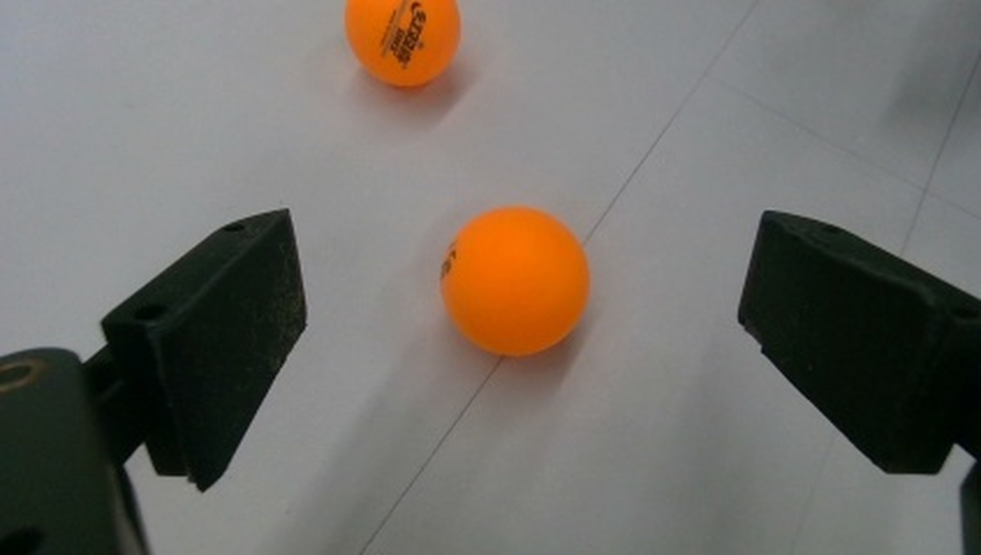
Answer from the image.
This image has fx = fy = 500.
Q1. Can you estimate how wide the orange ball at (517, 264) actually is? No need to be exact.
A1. 4cm or so.

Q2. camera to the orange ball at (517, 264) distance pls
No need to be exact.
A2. Estimated at 12cm.

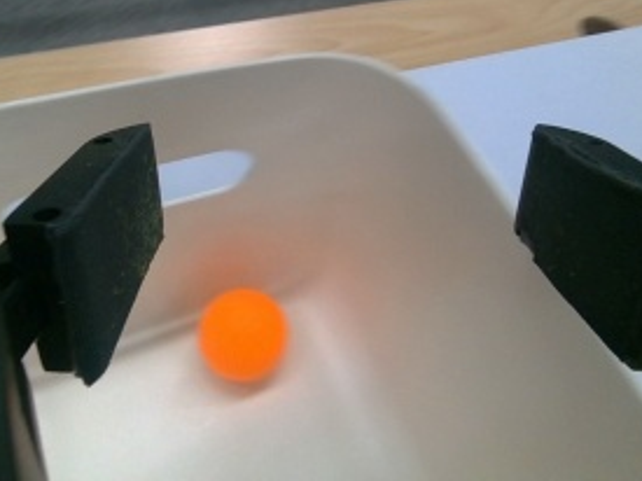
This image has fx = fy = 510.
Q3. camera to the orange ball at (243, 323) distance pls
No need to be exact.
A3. Estimated at 23cm.

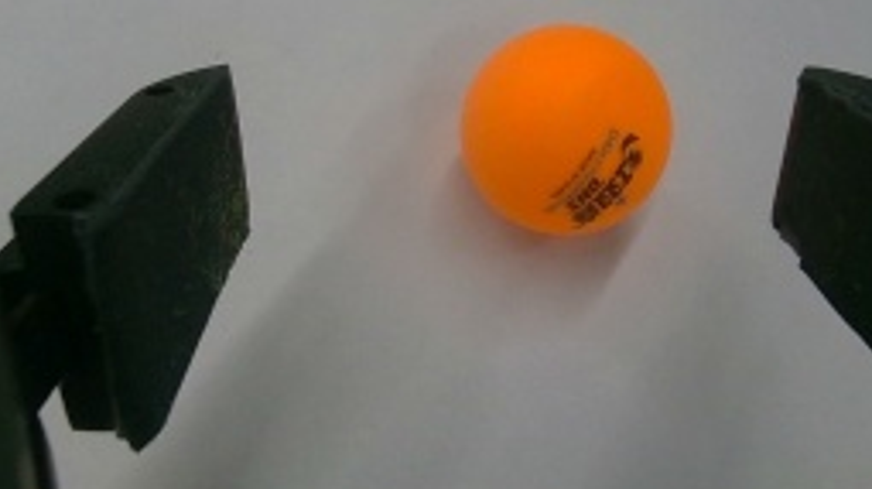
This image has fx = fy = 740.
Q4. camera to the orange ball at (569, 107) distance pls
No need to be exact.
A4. Estimated at 13cm.

